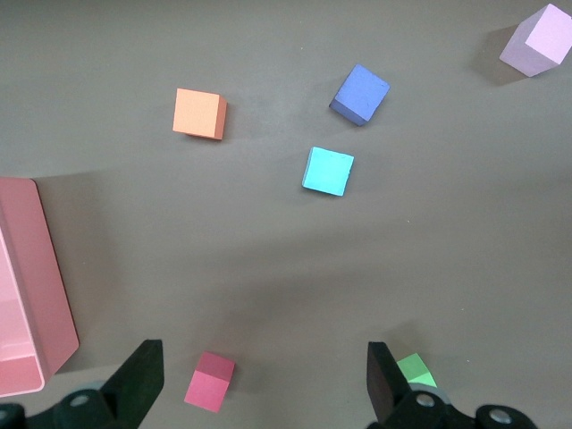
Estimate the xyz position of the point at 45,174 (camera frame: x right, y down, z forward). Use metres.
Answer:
(-0.393, -0.070, 0.554)

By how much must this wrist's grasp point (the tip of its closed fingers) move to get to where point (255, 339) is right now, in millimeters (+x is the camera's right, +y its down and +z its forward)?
(-48, 147, 435)

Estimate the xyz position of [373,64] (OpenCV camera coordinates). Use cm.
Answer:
(13.1, -23.9, 53.5)

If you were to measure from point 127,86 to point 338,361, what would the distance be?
57.4 cm

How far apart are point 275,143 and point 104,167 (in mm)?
279

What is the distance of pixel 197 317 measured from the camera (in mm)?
592

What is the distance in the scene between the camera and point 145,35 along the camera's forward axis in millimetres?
525

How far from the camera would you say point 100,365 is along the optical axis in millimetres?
605

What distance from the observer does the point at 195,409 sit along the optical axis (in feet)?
2.030

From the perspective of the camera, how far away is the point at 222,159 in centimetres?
55.4

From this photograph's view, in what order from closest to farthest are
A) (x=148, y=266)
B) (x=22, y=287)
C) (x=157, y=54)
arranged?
(x=22, y=287), (x=157, y=54), (x=148, y=266)

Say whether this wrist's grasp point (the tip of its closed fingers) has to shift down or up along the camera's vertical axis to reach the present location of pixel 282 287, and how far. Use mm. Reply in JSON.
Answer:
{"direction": "down", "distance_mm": 54}

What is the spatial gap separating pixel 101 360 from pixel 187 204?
1.052 feet

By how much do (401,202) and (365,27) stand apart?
278 millimetres

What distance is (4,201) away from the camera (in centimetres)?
47.1

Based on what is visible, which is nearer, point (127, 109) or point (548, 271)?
point (127, 109)

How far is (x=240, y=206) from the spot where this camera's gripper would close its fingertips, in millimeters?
414

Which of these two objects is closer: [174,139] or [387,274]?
[174,139]

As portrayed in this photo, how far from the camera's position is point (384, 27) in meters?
0.527

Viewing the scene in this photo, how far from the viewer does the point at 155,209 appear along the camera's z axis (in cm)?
56.4

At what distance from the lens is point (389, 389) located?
0.117 m

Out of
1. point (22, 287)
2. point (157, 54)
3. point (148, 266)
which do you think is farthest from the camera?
point (148, 266)

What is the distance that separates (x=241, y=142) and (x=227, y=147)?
24 millimetres

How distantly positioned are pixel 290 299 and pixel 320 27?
438 millimetres

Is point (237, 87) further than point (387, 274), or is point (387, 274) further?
point (387, 274)

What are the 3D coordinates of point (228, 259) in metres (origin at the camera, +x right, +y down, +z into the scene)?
(-0.101, 0.069, 0.578)

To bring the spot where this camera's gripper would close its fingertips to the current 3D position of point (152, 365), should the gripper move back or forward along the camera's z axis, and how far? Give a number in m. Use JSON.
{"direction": "back", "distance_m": 0.026}
